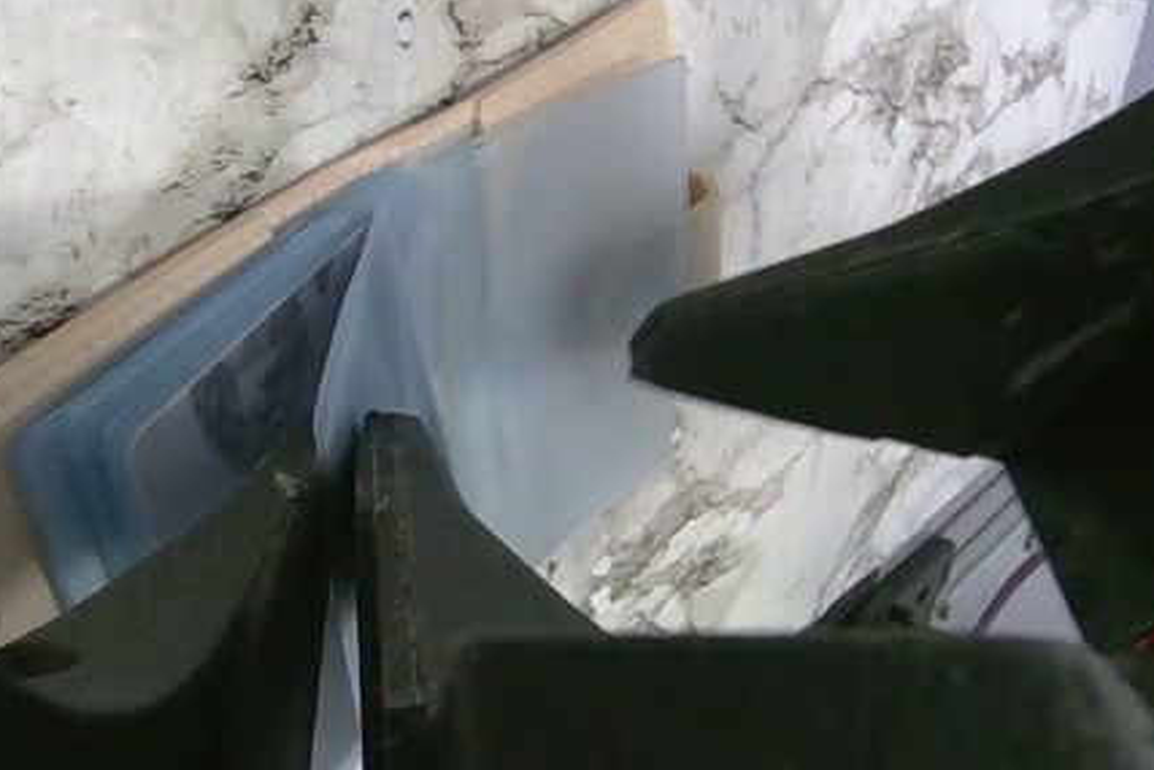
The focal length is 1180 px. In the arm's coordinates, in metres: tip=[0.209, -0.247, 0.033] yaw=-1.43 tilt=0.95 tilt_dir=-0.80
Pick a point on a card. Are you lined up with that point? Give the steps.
Card: pixel (217, 398)
Spot straight below the gripper: (258, 396)
Error right in the picture ≈ -0.007 m
Error up in the picture ≈ 0.002 m
Picture right, in the arm's axes = (cos(yaw), sin(yaw)) = (cos(-1.43), sin(-1.43)) = (0.140, -0.990)
Picture up, in the arm's axes = (-sin(yaw), cos(yaw)) = (0.990, 0.140)
Move = error right * picture right + error up * picture up = -0.007 * (0.140, -0.990) + 0.002 * (0.990, 0.140) = (0.001, 0.007) m
Goal = tip + move = (0.209, -0.247) + (0.001, 0.007) = (0.210, -0.240) m
Distance to move = sqrt(0.001^2 + 0.007^2) = 0.007 m
Lined up (within 0.02 m)? 0.007 < 0.02, so yes
